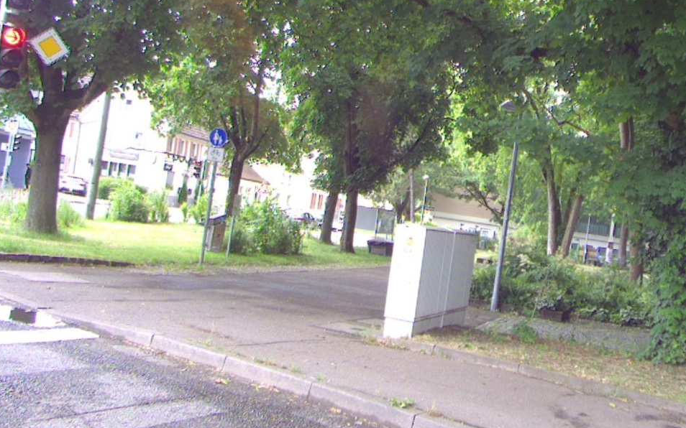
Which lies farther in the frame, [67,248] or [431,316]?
[67,248]

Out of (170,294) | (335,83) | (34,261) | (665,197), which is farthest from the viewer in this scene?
(335,83)

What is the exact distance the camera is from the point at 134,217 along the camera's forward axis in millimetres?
31599

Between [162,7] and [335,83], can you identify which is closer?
[162,7]

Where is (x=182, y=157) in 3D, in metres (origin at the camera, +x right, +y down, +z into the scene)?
(-13.54, -4.66, 64.32)

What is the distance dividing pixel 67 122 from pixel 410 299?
1119cm

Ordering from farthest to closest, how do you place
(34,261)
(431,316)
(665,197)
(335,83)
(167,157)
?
1. (167,157)
2. (335,83)
3. (34,261)
4. (431,316)
5. (665,197)

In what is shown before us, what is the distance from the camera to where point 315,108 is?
936 inches

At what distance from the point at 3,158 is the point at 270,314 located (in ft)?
146

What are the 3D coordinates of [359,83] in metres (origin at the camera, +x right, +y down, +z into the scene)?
(0.59, -4.20, 23.93)

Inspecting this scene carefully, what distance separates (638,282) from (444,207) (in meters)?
50.8

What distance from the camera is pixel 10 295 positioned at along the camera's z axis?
8964 millimetres

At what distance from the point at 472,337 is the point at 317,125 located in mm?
15483

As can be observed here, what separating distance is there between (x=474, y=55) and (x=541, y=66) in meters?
1.00

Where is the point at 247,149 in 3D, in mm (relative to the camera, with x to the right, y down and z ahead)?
(-3958, -2668, 31618)

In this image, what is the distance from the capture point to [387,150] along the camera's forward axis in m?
27.0

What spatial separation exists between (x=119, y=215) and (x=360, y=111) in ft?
39.5

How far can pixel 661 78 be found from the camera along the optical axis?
652 centimetres

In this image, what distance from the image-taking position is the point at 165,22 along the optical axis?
15.0 m

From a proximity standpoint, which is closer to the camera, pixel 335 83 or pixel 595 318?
pixel 595 318

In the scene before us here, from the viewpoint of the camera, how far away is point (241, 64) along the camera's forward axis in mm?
13162

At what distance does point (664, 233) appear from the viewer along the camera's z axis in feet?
27.4

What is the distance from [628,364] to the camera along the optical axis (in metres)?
8.03
